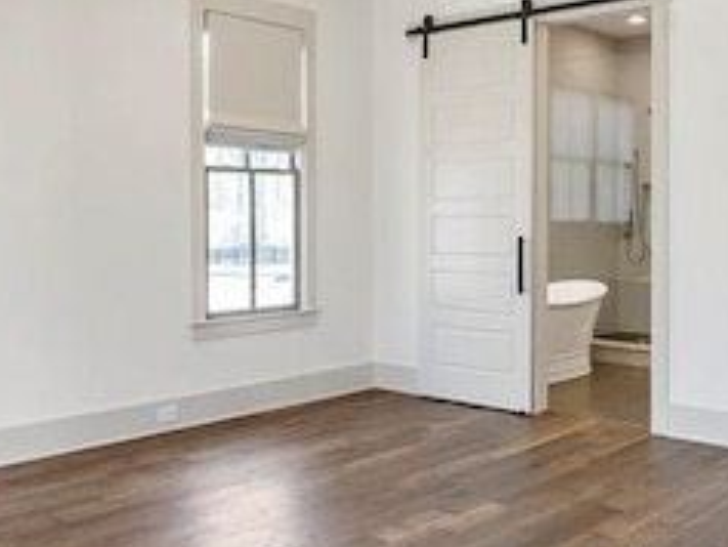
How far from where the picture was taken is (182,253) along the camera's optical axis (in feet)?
18.6

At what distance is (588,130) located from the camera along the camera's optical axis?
28.6ft

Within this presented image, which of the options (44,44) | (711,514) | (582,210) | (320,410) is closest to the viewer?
(711,514)

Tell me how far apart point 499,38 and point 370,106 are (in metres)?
1.18

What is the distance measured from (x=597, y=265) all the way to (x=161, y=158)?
4.97 m

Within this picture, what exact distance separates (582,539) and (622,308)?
18.8ft

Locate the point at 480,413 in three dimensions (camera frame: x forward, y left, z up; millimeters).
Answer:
(6111, -775, -901)

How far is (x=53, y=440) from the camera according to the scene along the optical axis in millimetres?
5109

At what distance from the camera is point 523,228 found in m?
6.00

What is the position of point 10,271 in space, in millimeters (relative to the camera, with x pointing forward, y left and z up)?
(4891, 1824, 22)

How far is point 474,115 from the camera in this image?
245 inches

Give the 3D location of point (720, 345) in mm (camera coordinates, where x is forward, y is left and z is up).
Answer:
(5167, -2014, -397)

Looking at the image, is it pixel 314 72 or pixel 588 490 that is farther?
pixel 314 72

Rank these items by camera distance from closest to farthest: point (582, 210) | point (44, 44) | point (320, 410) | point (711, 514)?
point (711, 514), point (44, 44), point (320, 410), point (582, 210)

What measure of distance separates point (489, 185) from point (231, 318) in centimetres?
191

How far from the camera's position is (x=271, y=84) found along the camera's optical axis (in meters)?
6.09

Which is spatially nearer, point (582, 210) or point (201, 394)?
point (201, 394)

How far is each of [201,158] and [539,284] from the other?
2.31 meters

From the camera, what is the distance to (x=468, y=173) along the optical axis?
6.29 metres

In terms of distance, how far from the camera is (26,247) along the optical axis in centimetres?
495

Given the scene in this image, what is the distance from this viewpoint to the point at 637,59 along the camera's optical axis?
9.06 m

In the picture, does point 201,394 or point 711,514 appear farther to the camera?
point 201,394

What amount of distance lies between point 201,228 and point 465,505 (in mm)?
2480
